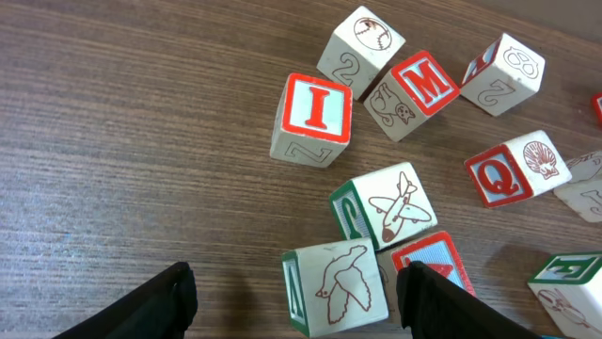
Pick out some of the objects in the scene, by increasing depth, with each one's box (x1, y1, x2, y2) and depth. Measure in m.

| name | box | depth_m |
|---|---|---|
| wooden alphabet block | [282, 239, 388, 337] | 0.112 |
| wooden alphabet block | [377, 231, 476, 325] | 0.124 |
| wooden alphabet block | [330, 162, 437, 250] | 0.129 |
| wooden alphabet block | [270, 73, 353, 168] | 0.131 |
| wooden alphabet block | [528, 252, 602, 339] | 0.143 |
| wooden alphabet block | [364, 51, 459, 141] | 0.150 |
| wooden alphabet block | [465, 131, 572, 207] | 0.150 |
| wooden alphabet block | [317, 6, 405, 99] | 0.153 |
| wooden alphabet block | [461, 33, 545, 116] | 0.173 |

